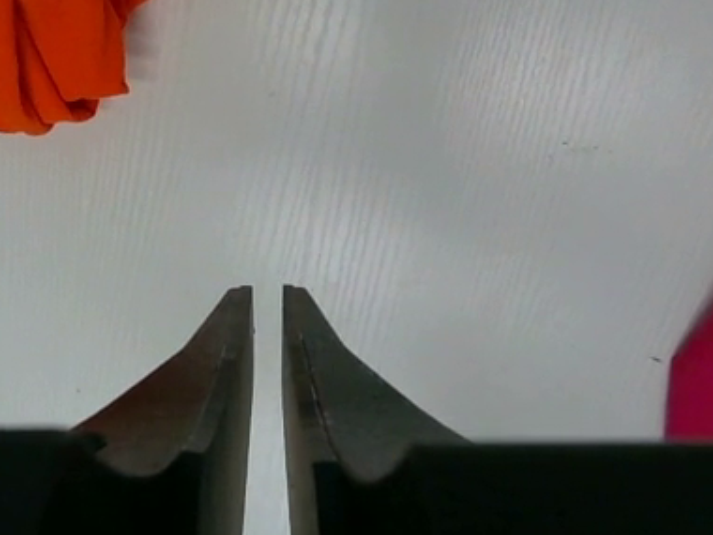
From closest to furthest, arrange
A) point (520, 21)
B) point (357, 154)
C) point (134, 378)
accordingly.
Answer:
point (520, 21) < point (357, 154) < point (134, 378)

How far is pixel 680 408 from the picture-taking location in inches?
14.24

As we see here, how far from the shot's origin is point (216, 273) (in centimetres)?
36.0

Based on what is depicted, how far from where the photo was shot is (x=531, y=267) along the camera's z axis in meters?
0.35

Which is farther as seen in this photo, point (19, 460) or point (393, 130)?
point (393, 130)

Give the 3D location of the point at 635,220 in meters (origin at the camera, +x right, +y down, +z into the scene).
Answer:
(0.121, -0.021, 0.335)

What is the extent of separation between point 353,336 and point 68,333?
153mm

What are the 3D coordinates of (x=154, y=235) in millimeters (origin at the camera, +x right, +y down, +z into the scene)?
(-100, -16, 355)

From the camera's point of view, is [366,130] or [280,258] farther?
[280,258]

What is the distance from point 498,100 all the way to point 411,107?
3.7 centimetres

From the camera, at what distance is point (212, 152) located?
0.34 m

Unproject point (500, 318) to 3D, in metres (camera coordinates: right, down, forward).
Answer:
(0.066, 0.023, 0.358)

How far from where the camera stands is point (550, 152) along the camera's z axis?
32.7 centimetres

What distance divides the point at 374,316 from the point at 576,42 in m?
0.15

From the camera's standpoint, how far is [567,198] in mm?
334

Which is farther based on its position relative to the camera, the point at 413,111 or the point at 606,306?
the point at 606,306

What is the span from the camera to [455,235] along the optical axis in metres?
0.34

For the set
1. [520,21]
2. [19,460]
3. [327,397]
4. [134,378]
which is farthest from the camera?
[134,378]

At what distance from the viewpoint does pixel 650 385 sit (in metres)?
0.36

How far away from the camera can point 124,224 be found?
35.4cm

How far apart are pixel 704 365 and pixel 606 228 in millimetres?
76

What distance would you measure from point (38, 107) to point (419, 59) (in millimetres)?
164

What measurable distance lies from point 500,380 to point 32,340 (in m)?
0.24
